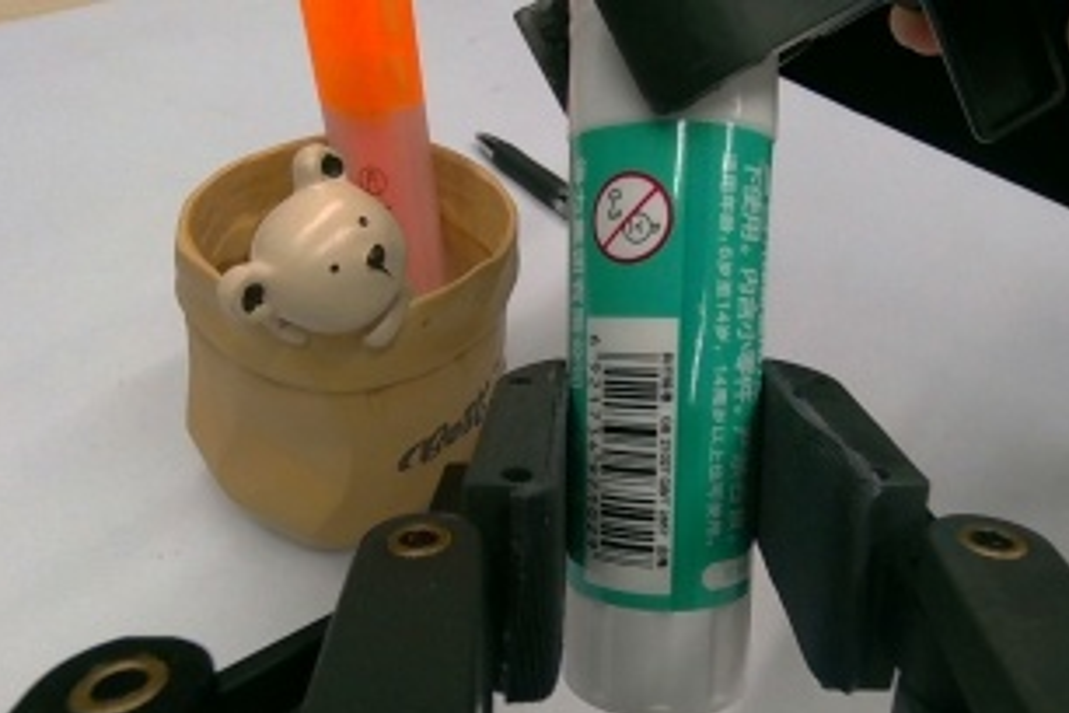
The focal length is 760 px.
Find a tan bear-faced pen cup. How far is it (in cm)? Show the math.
Position in the image: (333, 421)
Edge pixels: (190, 344), (501, 344)
Apparent span = 501 - 190 = 311 px
Physical span ≈ 7.0 cm
Depth = focal length × physical span / apparent span = 760 × 7.0 / 311 = 17.1 cm
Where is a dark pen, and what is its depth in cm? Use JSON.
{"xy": [539, 173], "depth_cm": 32.2}
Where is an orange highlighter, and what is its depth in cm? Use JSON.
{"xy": [379, 166], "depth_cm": 18.5}
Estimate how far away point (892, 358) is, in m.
0.295
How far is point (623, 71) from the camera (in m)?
0.081
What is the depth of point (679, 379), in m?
0.085
